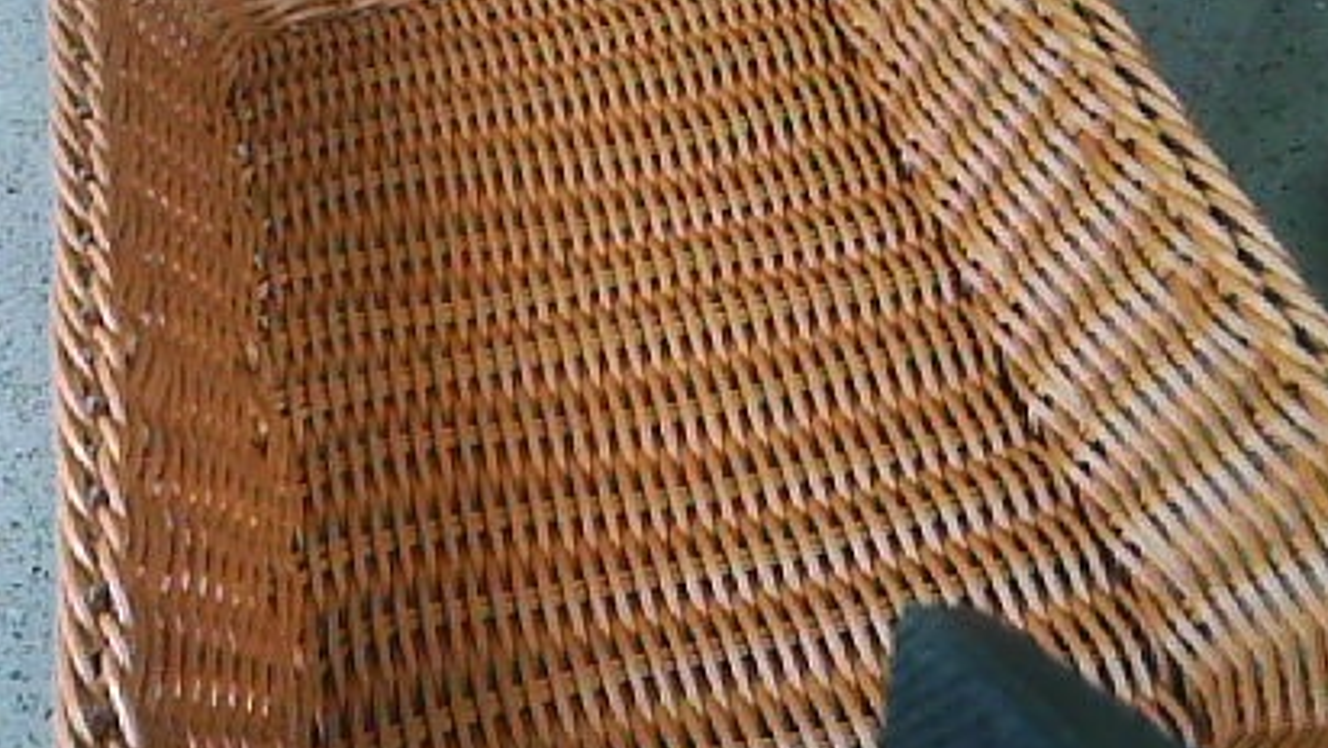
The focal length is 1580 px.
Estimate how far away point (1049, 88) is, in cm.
35.4
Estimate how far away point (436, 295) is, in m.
0.389
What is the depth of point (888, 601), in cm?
32.3
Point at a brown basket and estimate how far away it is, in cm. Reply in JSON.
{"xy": [649, 243], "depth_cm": 39.2}
